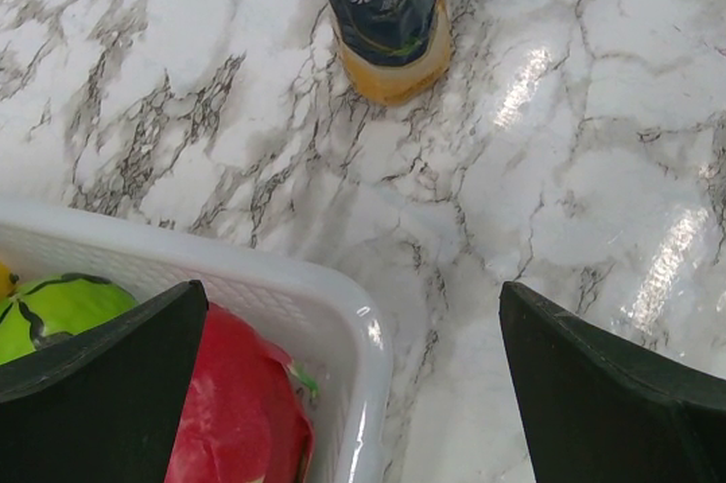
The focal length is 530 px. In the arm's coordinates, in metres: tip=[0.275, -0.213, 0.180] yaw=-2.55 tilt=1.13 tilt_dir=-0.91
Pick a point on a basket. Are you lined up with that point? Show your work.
Basket: pixel (307, 308)
Spot straight below the gripper: (381, 313)
Offset right in the picture: about -0.033 m
Offset up in the picture: about 0.004 m
Picture right, in the arm's axes = (cos(yaw), sin(yaw)) = (cos(-2.55), sin(-2.55)) = (-0.830, -0.558)
Picture up, in the arm's axes = (-sin(yaw), cos(yaw)) = (0.558, -0.830)
Move = offset right * picture right + offset up * picture up = -0.033 * (-0.830, -0.558) + 0.004 * (0.558, -0.830) = (0.030, 0.015) m
Target = tip + move = (0.275, -0.213) + (0.030, 0.015) = (0.305, -0.198) m
Length of the move = sqrt(0.030^2 + 0.015^2) = 0.034 m
Lined up (within 0.02 m)? 0.034 >= 0.02, so no
